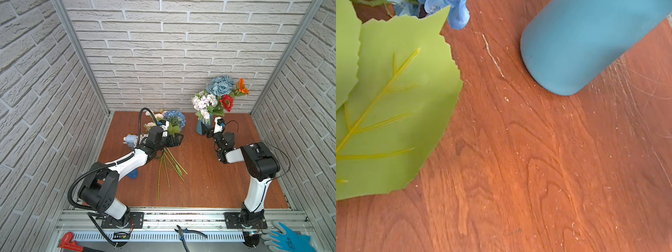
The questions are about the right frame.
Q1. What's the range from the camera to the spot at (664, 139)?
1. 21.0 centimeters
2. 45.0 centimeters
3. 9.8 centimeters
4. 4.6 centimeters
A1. 2. 45.0 centimeters

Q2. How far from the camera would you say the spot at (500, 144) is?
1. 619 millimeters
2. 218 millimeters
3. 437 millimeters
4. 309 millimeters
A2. 4. 309 millimeters

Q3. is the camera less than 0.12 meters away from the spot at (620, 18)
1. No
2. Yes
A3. 1. No

